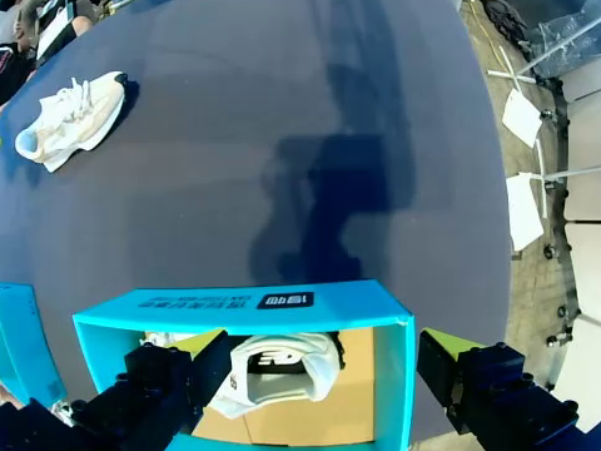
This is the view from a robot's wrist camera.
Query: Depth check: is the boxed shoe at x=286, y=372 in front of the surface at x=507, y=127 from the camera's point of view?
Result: Yes.
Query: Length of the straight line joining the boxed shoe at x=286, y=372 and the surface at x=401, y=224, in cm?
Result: 24.0 centimeters.
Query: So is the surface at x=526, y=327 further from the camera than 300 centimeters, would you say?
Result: No.
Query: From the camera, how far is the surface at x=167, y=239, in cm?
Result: 35.0 centimeters.
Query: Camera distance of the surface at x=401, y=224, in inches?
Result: 13.0 inches.
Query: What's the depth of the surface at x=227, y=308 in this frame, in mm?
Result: 252 millimeters.
